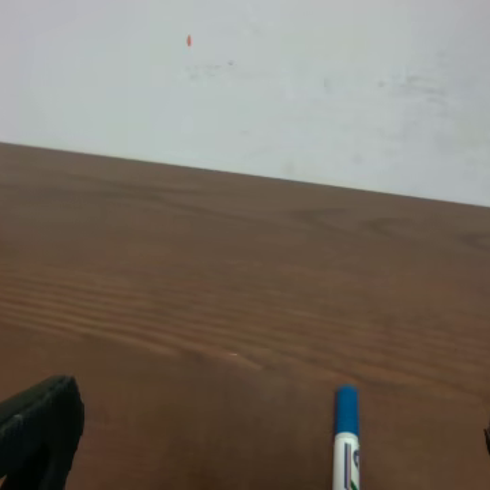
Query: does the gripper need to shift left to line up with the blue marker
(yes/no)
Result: no
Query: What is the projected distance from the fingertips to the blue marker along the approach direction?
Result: 11.9 centimeters
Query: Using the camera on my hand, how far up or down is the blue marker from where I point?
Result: down: 14.4 centimeters
